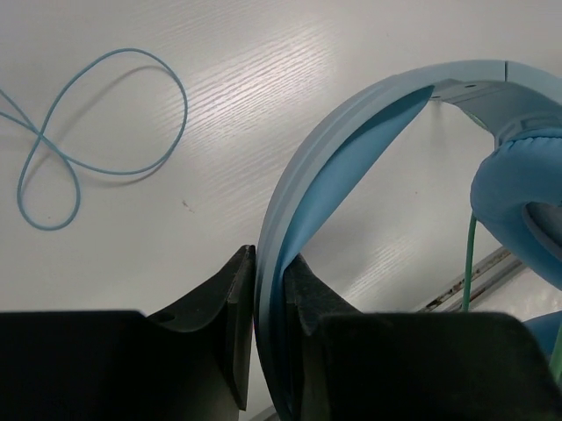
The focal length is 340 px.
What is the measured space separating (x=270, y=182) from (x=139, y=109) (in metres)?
0.12

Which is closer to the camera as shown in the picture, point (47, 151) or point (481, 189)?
point (481, 189)

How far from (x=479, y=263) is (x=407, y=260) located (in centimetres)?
7.8

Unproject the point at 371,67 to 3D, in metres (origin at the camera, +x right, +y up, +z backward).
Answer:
(0.083, 0.140, -0.324)

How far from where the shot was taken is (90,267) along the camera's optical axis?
0.892 ft

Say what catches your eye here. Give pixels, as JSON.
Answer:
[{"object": "thin blue cable", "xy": [97, 132]}]

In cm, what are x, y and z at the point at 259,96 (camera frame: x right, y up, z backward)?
(-2.1, 10.5, -30.2)

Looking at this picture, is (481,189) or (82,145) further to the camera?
(82,145)

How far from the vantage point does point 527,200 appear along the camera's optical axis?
0.487 ft

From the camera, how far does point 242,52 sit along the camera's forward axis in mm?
300

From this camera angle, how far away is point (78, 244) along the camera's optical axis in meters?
0.27

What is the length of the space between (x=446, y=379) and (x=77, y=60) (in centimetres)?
33.4

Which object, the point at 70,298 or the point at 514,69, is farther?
the point at 70,298

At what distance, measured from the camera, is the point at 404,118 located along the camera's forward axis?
0.12m

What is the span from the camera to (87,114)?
0.899ft

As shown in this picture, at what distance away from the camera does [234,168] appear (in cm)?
29.6

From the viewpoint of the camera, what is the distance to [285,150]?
1.003ft

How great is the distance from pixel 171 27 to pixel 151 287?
21.9 centimetres
